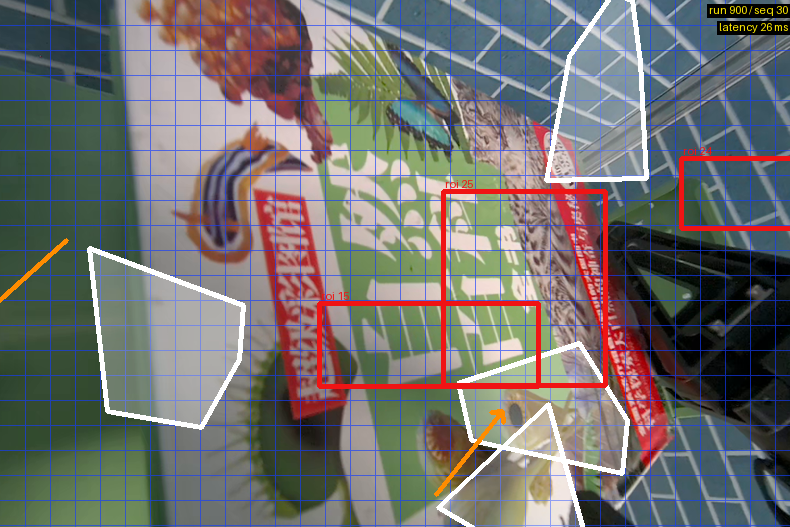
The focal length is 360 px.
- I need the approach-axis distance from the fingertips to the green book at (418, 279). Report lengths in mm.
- 40 mm
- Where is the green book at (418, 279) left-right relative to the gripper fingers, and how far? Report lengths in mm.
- Right by 10 mm
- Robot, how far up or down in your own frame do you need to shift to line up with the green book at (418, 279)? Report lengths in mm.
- Up by 42 mm
